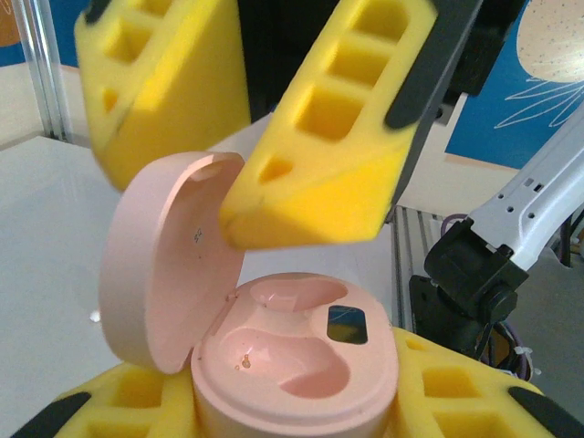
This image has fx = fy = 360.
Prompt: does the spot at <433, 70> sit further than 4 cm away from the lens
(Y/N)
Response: Y.

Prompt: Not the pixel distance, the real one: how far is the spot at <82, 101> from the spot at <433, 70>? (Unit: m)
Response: 0.840 m.

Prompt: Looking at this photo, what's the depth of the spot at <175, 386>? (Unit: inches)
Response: 2.4 in.

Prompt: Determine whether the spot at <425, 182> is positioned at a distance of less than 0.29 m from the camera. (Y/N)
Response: N.

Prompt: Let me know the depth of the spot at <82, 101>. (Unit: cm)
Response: 73.4 cm.

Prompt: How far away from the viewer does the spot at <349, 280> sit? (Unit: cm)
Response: 50.0 cm.

